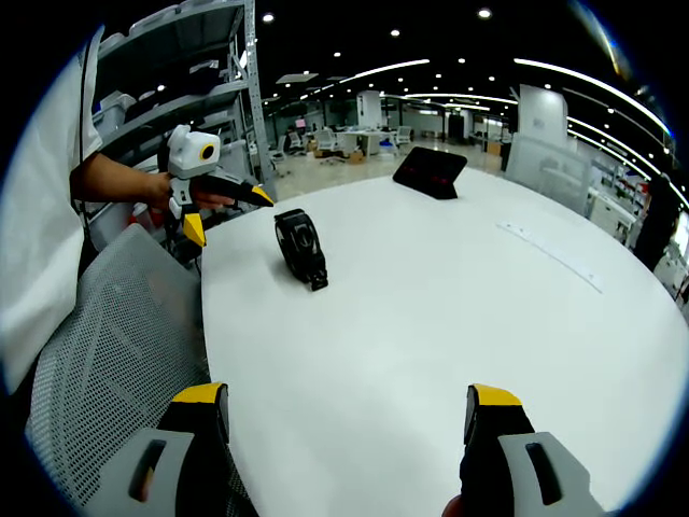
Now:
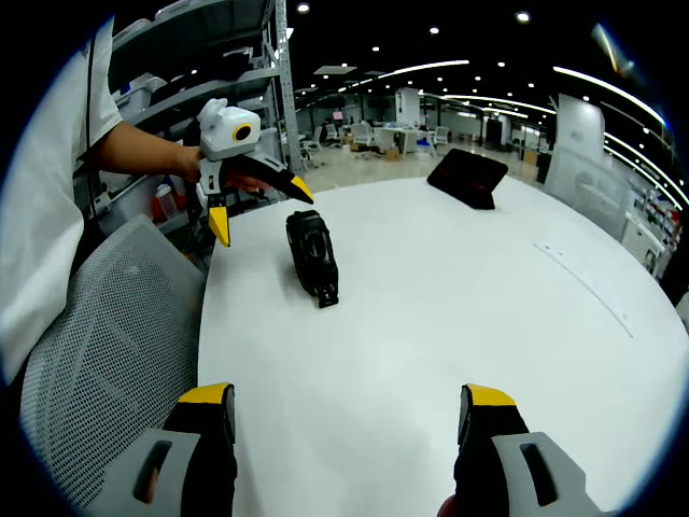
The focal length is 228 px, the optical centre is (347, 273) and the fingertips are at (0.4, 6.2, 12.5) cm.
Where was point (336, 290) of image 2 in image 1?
[325, 275]
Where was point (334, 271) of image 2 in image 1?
[322, 259]
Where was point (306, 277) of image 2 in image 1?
[297, 265]
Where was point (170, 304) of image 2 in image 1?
[171, 303]
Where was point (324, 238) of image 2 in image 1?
[311, 231]
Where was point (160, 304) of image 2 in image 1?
[163, 303]
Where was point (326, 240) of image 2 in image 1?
[313, 232]
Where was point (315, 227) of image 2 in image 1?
[303, 222]
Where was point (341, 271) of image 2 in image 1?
[327, 261]
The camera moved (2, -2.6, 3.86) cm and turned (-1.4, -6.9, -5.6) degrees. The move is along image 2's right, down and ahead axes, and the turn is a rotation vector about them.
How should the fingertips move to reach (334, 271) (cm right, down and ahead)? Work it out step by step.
In image 1: (322, 259)
Lens distortion: small
Without the rotation = (322, 259) rotated by (1.4, 6.9, 5.6) degrees = (351, 252)
Parallax in y = 252 - 271 = -19 px
Pixels from centre = 252 - 273 = -21 px
Depth = (focal length * move down - pixels from centre * move ahead) / parallax = (228 * (-2.6) - (-21) * 3.86) / (-19) = (-592.8 - (-81.06)) / (-19) = -511.74 / (-19) = 26.9 cm
Right of the camera = (x - centre x) * depth / focal length = (334 - 347) * 26.9 / 228 = -1.5 cm
Down from the camera = (y - centre y) * depth / focal length = (271 - 273) * 26.9 / 228 = -0.2 cm
From the fingertips = (right, down, depth) - fingertips = (-1.5, -0.2, 26.9) - (0.4, 6.2, 12.5) = (-1.9, -6.4, 14.4) cm
Is that point where the fingertips would close? no
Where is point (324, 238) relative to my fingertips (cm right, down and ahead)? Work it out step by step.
In image 1: (311, 231)
Lens distortion: small
Without the rotation = (311, 231) rotated by (1.4, 6.9, 5.6) degrees = (343, 224)
Parallax in x = 343 - 324 = 19 px
Pixels from centre = 343 - 347 = -4 px
Depth = (focal length * move right - pixels from centre * move ahead) / parallax = (228 * 2 - (-4) * 3.86) / 19 = (456 - (-15.44)) / 19 = 471.44 / 19 = 24.8 cm
Right of the camera = (x - centre x) * depth / focal length = (324 - 347) * 24.8 / 228 = -2.5 cm
Down from the camera = (y - centre y) * depth / focal length = (238 - 273) * 24.8 / 228 = -3.8 cm
From the fingertips = (right, down, depth) - fingertips = (-2.5, -3.8, 24.8) - (0.4, 6.2, 12.5) = (-2.9, -10.0, 12.3) cm
Is that point where the fingertips would close? no
